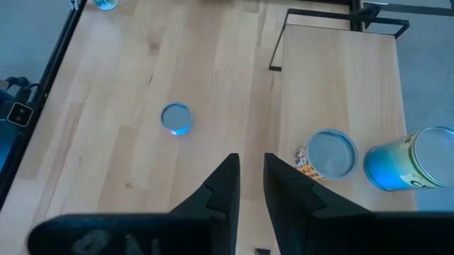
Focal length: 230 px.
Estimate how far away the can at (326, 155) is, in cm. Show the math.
Physical span ≈ 6.4 cm
Opposite edges: (326, 129), (326, 179)
Span in the image = 179 - 129 = 50 px
Depth = focal length × physical span / span in the image = 230 × 6.4 / 50 = 29.4 cm
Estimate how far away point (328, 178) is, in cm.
27.4
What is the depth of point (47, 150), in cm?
49.5
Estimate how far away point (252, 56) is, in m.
0.570
